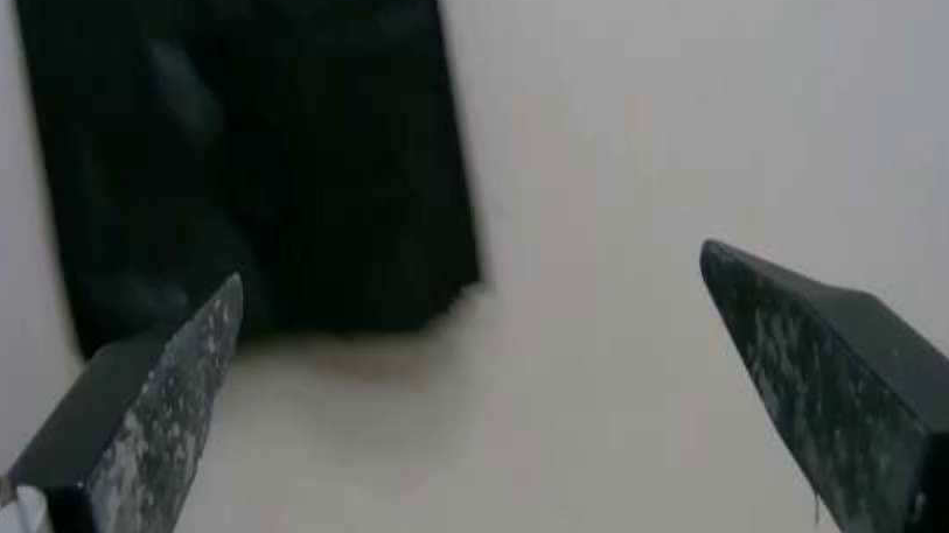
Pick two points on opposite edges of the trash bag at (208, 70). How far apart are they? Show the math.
Physical span ≈ 29.9 cm
Endpoints: (32, 99), (442, 32)
Span in pixels = √((442 − 32)² + (99 − 32)²) = 415 px
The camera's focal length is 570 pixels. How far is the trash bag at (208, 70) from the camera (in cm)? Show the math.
Depth = focal length × physical span / span in pixels = 570 × 29.9 / 415 = 41.1 cm
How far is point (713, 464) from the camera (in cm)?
43.3
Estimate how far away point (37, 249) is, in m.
0.484
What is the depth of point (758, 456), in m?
0.428
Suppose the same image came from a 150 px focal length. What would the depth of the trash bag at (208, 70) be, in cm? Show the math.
Depth = focal length × physical span / span in pixels = 150 × 29.9 / 415 = 10.8 cm
